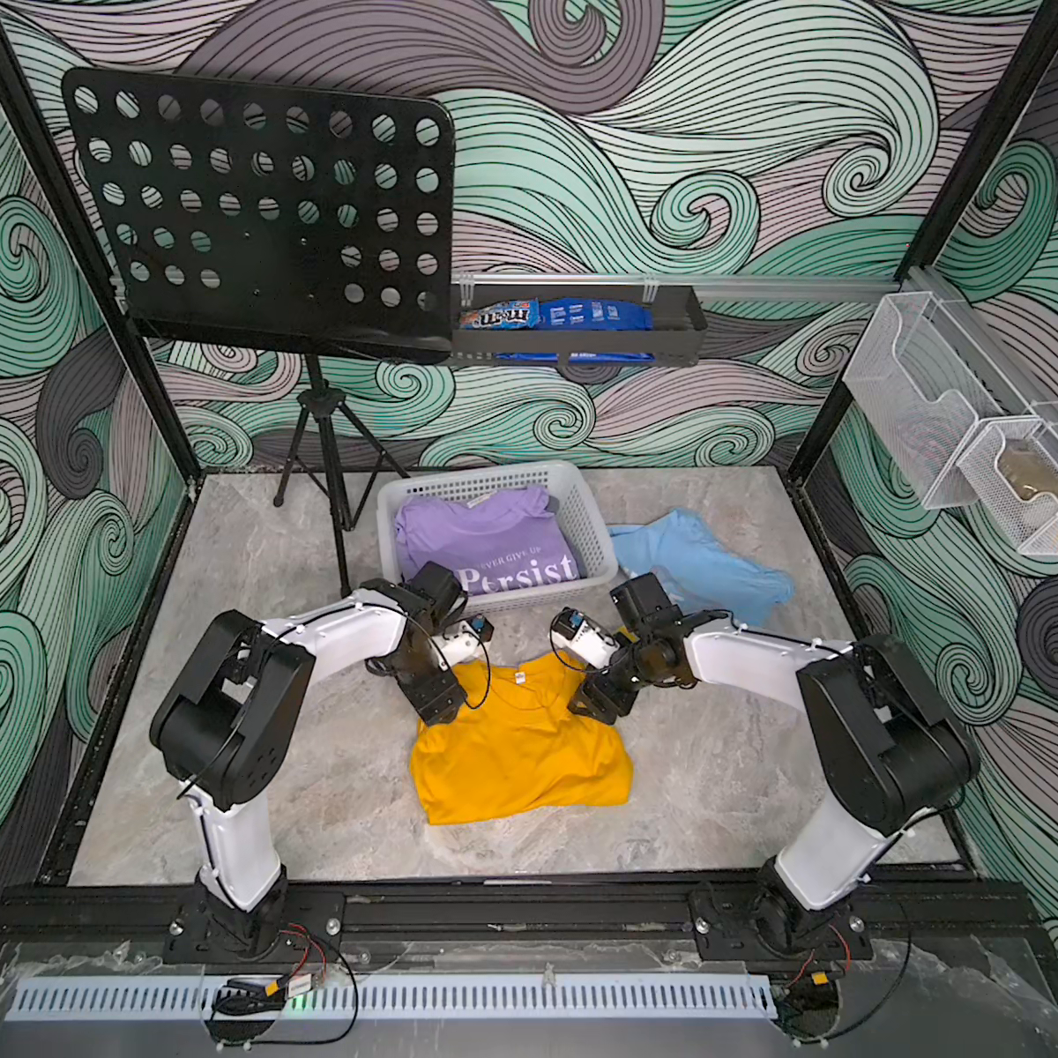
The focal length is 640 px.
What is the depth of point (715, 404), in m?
1.172
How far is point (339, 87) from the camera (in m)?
0.794
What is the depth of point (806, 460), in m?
1.234
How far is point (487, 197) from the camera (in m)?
0.876
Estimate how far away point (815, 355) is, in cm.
109.4
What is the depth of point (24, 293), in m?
0.820
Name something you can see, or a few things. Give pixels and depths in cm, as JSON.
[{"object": "M&M's candy bag", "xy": [502, 315], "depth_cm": 93.1}, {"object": "black perforated music stand", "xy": [317, 224], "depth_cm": 69.3}, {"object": "blue snack packet", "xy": [565, 314], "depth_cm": 94.5}, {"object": "black aluminium base rail", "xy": [31, 923], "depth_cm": 75.6}, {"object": "white slotted cable duct", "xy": [37, 1000], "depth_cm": 70.3}]
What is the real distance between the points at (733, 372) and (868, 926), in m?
0.825
